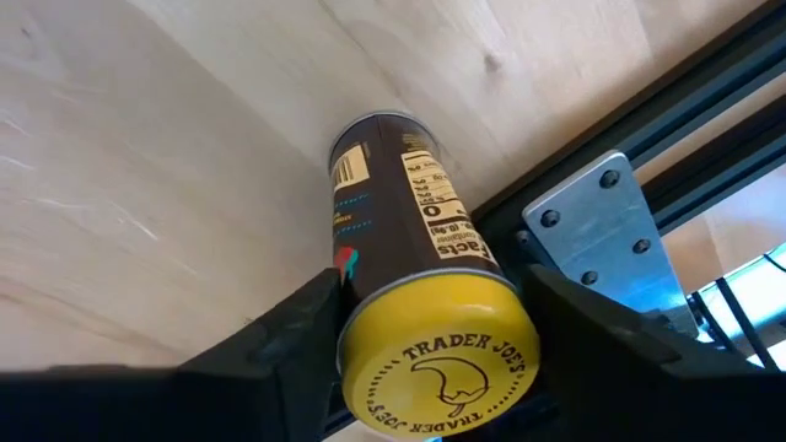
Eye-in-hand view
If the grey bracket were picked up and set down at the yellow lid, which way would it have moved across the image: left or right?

left

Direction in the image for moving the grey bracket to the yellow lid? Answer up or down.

down

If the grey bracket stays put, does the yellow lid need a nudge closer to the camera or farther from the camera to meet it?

farther

